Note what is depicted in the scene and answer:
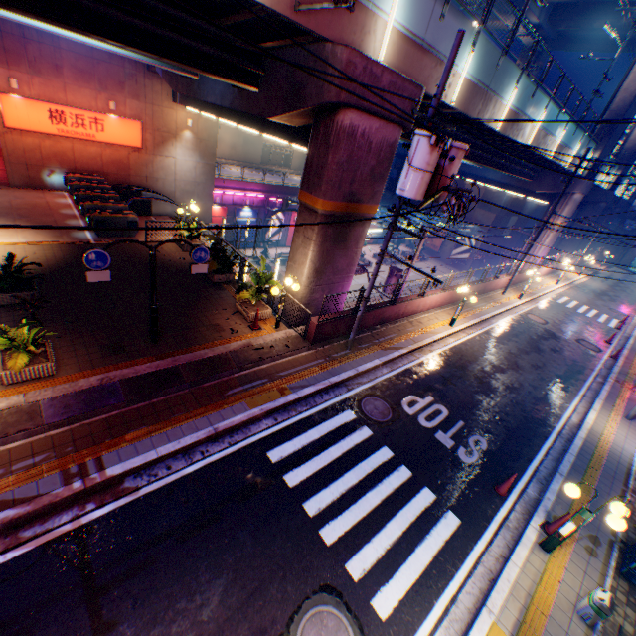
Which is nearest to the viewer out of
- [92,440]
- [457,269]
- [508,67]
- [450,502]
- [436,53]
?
[92,440]

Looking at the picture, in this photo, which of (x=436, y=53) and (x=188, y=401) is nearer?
(x=188, y=401)

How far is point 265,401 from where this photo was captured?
943 cm

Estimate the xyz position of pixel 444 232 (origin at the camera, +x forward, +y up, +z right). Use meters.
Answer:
(49.41, 13.36, 19.69)

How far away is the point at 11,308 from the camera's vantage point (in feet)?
32.7

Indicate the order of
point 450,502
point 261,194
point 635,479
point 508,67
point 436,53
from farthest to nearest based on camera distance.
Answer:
point 261,194
point 508,67
point 436,53
point 635,479
point 450,502

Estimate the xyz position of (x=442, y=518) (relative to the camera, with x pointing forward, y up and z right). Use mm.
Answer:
(7883, -4964, 3092)

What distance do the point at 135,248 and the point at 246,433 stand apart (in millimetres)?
11795

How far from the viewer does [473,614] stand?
248 inches

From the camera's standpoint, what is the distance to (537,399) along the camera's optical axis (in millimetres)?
13359

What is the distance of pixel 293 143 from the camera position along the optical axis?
13.0m

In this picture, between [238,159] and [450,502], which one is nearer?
[450,502]

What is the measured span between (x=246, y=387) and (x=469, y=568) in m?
7.06

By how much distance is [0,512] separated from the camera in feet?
18.8

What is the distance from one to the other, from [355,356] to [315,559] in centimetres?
711

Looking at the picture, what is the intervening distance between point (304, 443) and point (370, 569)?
3.16 meters

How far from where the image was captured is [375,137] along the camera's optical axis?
1102 cm

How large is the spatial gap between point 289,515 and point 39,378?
711 centimetres

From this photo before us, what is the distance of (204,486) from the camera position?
7172mm

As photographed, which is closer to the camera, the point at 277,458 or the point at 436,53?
the point at 277,458

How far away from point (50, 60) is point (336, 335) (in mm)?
21021

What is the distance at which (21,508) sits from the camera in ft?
19.2

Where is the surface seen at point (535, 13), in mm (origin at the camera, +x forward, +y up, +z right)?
(35500, 34002, 24240)
